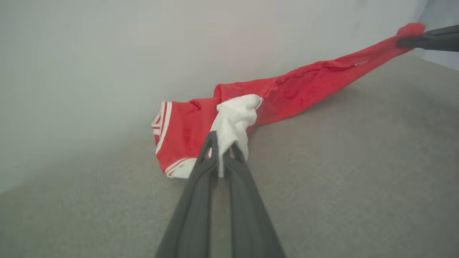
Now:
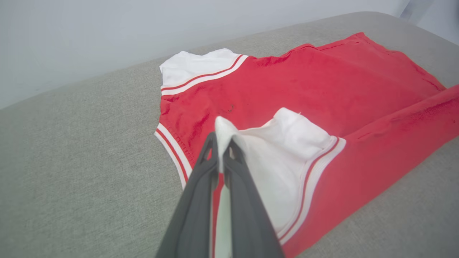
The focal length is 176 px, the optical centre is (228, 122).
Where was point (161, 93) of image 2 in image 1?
hidden
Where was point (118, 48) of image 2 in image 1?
[139, 113]
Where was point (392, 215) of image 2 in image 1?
out of view
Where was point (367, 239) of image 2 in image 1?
out of view
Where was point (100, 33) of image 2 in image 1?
[122, 99]
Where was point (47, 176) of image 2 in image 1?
out of view
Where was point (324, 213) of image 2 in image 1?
out of view
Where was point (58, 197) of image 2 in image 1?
out of view
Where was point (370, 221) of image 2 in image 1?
out of view
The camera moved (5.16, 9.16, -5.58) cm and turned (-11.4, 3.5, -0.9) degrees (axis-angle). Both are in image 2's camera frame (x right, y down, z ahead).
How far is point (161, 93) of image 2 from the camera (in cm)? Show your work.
Match in image 1: hidden, so can't triangulate
Depth by eye ~ 28.2 cm
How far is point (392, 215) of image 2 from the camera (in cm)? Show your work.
Match in image 1: out of view, so can't triangulate
Depth by eye ~ 17.7 cm
